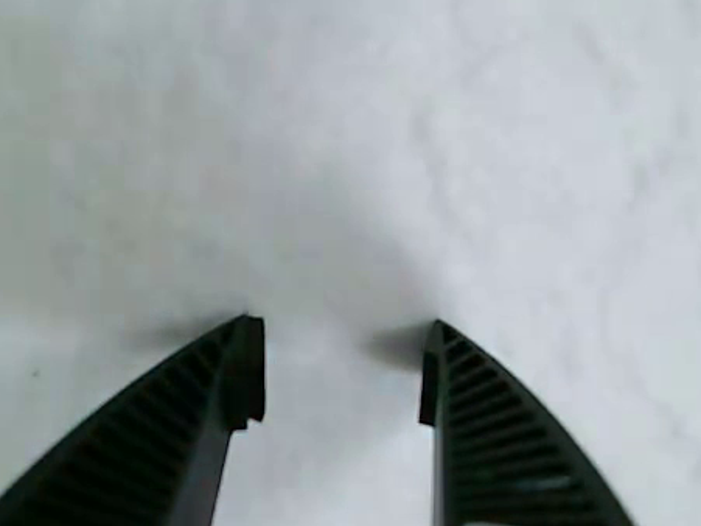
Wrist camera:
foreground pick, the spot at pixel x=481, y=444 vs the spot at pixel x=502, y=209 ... the spot at pixel x=481, y=444
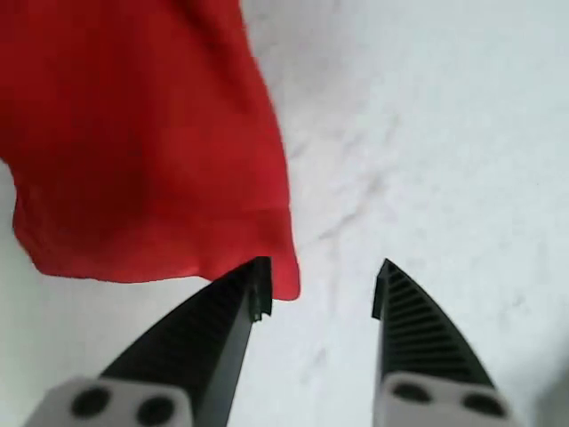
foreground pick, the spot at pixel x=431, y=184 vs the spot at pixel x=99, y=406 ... the spot at pixel x=99, y=406
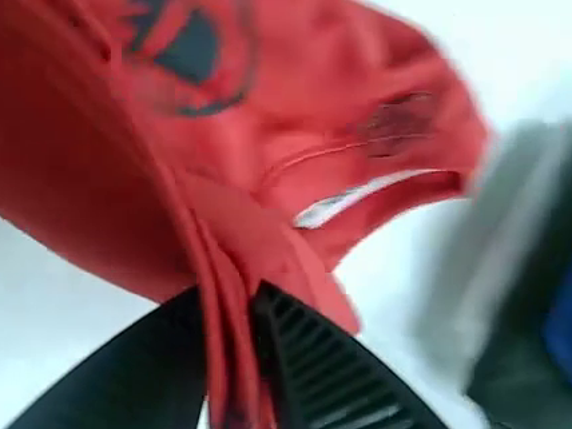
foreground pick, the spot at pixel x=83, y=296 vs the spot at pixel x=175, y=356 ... the spot at pixel x=175, y=356
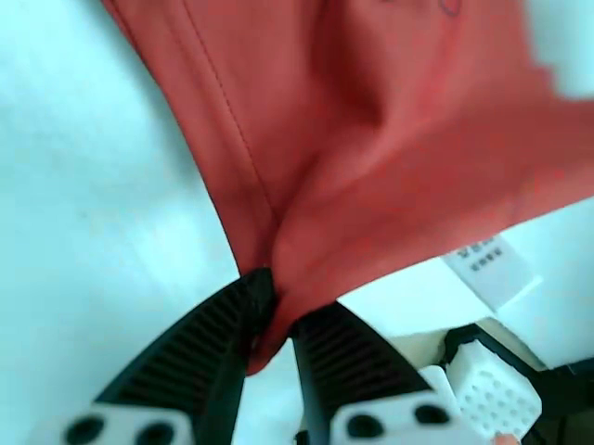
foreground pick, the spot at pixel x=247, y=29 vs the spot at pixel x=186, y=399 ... the spot at pixel x=186, y=399
